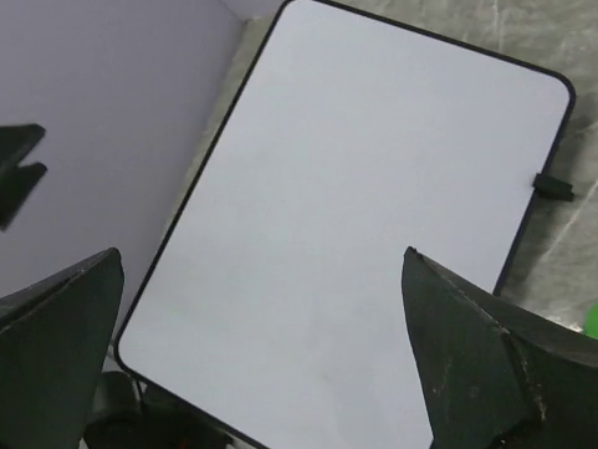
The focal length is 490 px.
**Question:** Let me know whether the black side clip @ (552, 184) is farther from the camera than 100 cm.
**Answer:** No.

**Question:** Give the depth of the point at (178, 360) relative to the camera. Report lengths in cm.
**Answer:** 44.7 cm.

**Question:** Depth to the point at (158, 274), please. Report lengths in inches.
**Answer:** 18.3 in.

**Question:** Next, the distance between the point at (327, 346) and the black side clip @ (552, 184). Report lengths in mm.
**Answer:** 240 mm.

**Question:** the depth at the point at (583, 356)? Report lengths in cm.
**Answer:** 7.6 cm.

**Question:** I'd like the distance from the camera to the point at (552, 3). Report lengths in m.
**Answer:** 0.526 m.

